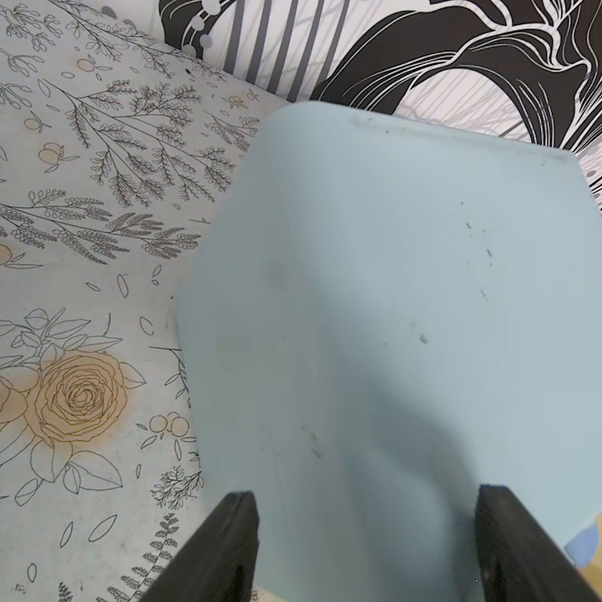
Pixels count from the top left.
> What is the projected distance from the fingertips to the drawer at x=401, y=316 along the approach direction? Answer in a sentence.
Counting only the direction the gripper points, the drawer at x=401, y=316 is ahead of the jaw tips by 0.028 m.
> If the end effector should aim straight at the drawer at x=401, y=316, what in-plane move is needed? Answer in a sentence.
The gripper is lined up with the drawer at x=401, y=316 once it moves 0.010 m right and 0.031 m up.
